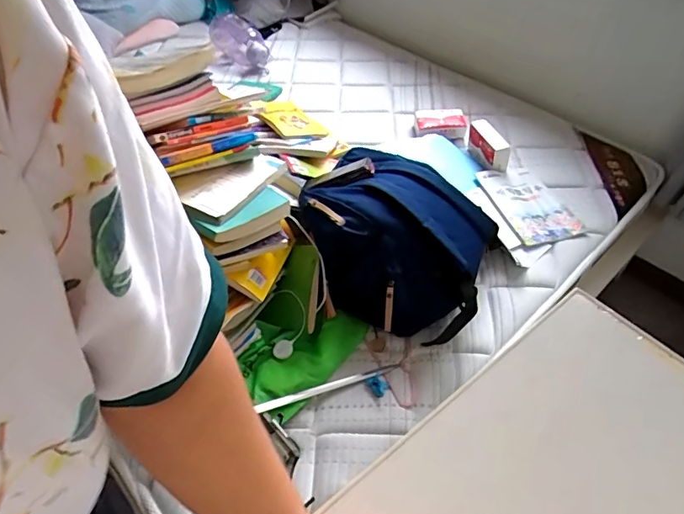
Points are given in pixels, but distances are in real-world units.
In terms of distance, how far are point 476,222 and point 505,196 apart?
23.4cm

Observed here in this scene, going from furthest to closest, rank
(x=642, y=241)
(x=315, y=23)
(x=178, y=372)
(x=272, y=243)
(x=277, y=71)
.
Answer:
1. (x=315, y=23)
2. (x=277, y=71)
3. (x=642, y=241)
4. (x=272, y=243)
5. (x=178, y=372)

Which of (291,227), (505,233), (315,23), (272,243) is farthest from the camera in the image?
(315,23)

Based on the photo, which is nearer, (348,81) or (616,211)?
(616,211)

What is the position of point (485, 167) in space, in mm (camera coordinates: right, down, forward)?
(394, -244, 1286)

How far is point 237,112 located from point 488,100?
0.99 m

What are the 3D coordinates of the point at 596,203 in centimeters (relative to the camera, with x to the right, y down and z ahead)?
(67.1, -14.2, 123.4)

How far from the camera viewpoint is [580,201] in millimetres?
1241

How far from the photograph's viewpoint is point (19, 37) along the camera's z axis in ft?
0.46

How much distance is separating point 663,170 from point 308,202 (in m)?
1.07

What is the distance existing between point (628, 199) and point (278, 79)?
3.780 feet

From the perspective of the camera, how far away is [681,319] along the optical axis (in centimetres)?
159.1

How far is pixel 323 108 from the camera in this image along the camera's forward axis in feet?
5.16

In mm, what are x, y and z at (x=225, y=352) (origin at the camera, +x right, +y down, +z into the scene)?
(-78, 65, 319)

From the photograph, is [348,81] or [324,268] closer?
[324,268]

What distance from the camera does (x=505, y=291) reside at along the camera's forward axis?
1.03 m

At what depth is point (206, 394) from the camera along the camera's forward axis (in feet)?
1.01

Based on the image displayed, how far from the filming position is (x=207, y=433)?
309 mm

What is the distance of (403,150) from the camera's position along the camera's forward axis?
1.39 m

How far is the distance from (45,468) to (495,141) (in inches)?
48.59

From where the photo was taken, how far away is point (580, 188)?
4.166 ft

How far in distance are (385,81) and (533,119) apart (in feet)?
1.69

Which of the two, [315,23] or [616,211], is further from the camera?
[315,23]
